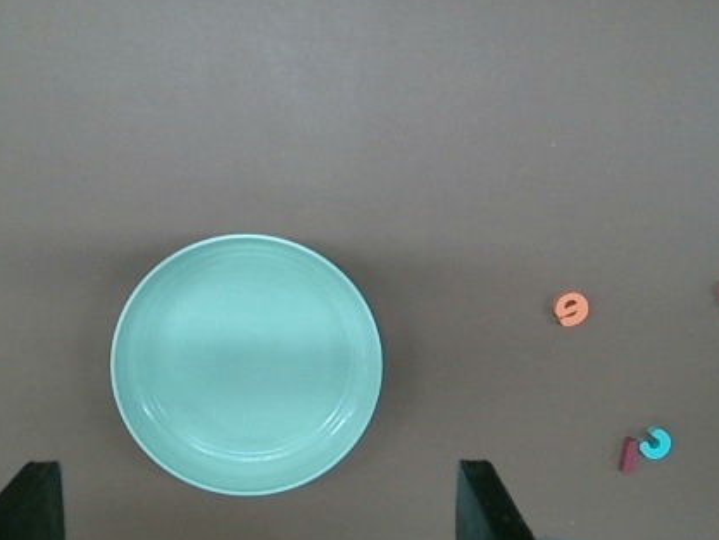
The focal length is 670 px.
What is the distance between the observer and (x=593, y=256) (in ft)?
1.734

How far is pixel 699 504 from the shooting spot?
0.579 m

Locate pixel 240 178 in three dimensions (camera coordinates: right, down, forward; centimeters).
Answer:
(-8.8, -6.8, 48.7)

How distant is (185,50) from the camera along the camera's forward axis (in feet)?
1.524

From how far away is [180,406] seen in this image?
510 millimetres

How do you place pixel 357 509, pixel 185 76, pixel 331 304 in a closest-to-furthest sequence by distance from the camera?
pixel 185 76 → pixel 331 304 → pixel 357 509

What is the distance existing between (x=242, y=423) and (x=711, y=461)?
1.243ft

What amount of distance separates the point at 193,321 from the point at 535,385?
27.1cm

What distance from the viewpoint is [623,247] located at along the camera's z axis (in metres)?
0.530

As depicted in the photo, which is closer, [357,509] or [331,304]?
[331,304]

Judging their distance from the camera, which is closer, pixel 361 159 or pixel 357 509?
pixel 361 159

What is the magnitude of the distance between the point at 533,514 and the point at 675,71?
36.3 cm

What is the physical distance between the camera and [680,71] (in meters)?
0.507

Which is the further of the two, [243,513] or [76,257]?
[243,513]

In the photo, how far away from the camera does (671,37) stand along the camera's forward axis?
502 millimetres

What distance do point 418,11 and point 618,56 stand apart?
0.502 ft

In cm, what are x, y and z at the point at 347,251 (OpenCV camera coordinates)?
(-1.0, -1.5, 50.7)

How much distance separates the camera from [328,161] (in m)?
0.492

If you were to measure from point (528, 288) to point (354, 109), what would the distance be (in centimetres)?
19.2

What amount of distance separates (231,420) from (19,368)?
0.549ft

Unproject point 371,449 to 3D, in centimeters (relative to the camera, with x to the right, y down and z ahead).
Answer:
(0.8, 14.1, 54.0)

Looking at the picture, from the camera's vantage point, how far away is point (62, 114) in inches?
18.24

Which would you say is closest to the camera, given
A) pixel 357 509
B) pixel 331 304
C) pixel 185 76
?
pixel 185 76
